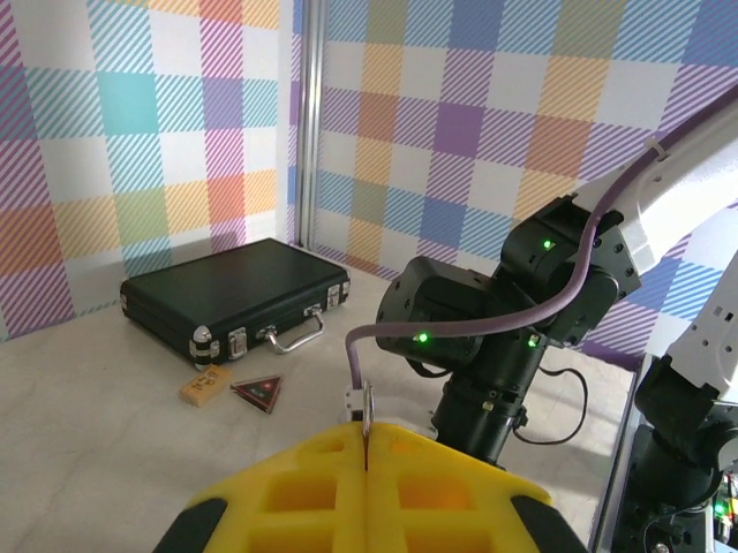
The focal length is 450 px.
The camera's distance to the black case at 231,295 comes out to 25.3 inches.
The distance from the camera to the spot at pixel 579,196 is 12.9 inches.
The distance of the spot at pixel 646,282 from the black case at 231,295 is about 25.1 inches.
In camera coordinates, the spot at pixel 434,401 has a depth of 22.7 inches.
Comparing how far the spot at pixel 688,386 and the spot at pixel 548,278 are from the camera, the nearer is the spot at pixel 548,278.
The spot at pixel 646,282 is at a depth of 27.9 inches.
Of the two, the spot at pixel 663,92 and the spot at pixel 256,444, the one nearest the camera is the spot at pixel 256,444.
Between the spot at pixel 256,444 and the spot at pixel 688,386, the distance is 16.8 inches.
